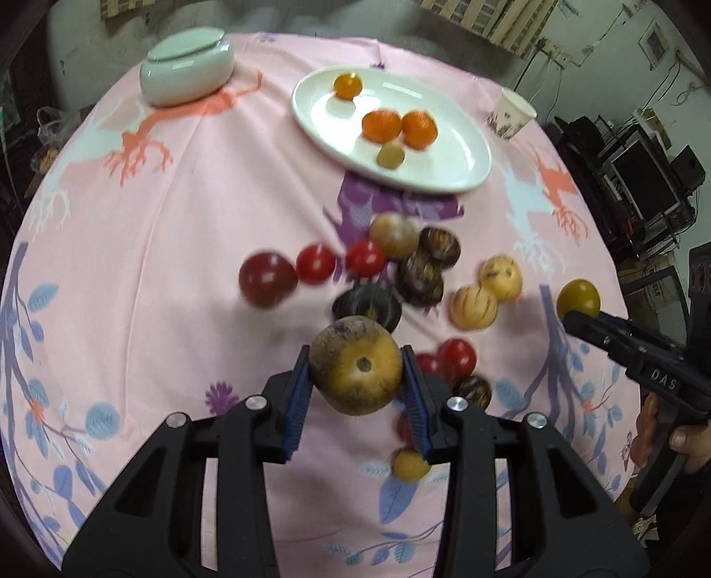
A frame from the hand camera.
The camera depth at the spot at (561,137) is 929 millimeters.
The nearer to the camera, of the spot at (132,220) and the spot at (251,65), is the spot at (132,220).
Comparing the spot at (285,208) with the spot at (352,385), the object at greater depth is the spot at (285,208).
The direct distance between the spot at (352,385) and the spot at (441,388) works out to 33 millimeters.
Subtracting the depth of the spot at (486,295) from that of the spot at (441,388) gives -113 millimeters.
